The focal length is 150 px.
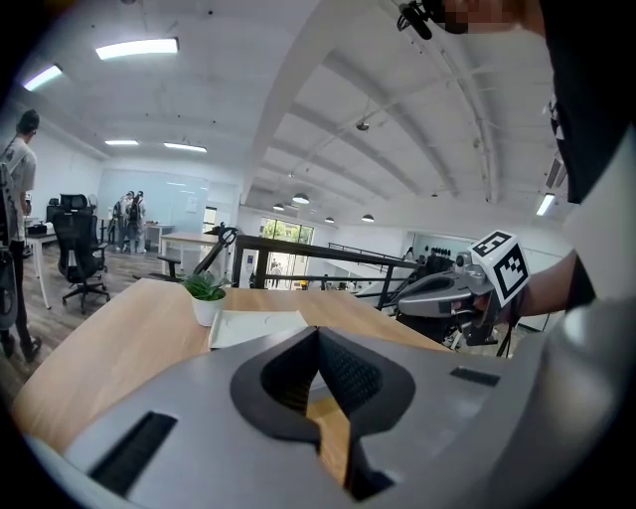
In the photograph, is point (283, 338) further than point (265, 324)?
No

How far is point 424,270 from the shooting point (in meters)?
1.60

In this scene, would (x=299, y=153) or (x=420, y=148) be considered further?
(x=299, y=153)

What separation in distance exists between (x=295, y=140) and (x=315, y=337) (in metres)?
5.03

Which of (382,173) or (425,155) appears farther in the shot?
(382,173)

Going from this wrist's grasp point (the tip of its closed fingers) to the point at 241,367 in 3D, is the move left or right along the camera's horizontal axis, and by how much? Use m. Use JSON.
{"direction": "left", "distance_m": 0.040}

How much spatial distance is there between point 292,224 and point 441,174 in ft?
19.25

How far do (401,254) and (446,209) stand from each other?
2592 millimetres

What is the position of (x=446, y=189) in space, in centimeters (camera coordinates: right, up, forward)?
(451.6, 226.0, 401.6)

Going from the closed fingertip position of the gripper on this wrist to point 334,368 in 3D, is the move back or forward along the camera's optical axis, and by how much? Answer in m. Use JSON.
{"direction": "back", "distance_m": 0.026}

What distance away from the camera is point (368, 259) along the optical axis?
1403 mm

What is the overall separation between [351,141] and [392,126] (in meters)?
1.11

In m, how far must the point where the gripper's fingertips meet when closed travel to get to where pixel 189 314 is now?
0.55

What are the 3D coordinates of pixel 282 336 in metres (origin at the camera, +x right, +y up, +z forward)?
(-0.021, -0.052, 0.088)

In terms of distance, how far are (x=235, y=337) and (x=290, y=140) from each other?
16.390 ft

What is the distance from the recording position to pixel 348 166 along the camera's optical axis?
15.409ft

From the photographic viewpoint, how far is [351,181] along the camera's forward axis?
535.7 cm

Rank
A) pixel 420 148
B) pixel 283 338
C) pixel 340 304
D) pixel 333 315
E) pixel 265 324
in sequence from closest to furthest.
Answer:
pixel 283 338, pixel 265 324, pixel 333 315, pixel 340 304, pixel 420 148

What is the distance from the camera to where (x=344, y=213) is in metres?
7.16

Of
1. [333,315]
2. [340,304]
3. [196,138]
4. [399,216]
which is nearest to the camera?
[333,315]

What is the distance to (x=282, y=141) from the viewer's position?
3.86 meters

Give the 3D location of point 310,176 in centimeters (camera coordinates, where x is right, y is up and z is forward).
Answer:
(-23.0, 302.4, 544.1)

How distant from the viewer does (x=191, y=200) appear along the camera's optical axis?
12.677ft

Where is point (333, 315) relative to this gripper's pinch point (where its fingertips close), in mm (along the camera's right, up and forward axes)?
(69, -228, 548)

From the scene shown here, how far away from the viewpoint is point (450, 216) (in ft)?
14.85

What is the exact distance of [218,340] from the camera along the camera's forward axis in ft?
0.88

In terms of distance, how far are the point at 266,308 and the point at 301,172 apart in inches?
229.97
